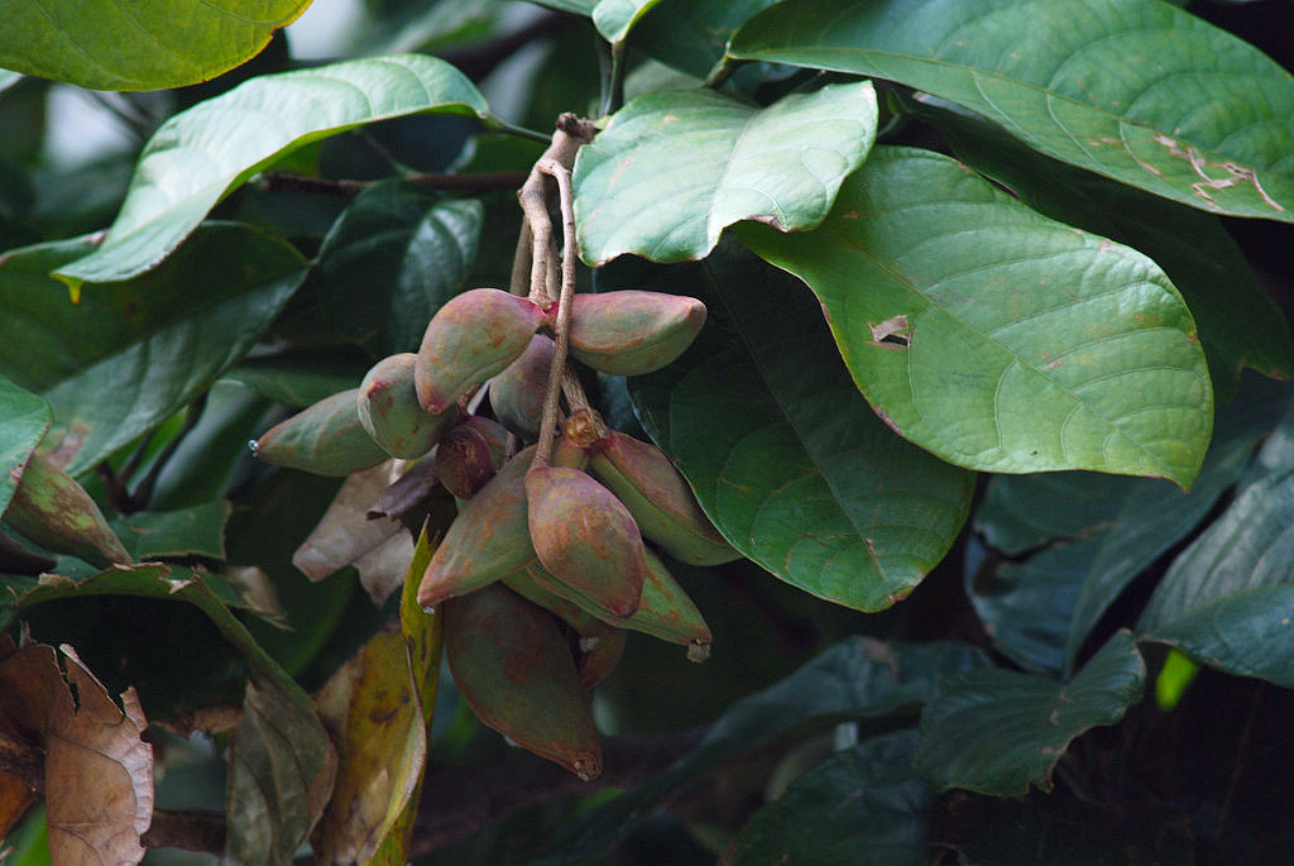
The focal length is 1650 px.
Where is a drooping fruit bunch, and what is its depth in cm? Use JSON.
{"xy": [533, 484], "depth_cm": 54.9}
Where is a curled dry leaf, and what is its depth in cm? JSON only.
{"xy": [359, 536], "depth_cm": 67.9}
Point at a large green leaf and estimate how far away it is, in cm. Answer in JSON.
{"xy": [1003, 326], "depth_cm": 58.8}
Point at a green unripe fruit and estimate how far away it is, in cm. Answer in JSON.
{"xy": [521, 675], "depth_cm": 59.4}
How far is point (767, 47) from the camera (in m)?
0.66
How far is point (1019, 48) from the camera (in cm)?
65.5
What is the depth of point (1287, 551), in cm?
72.9
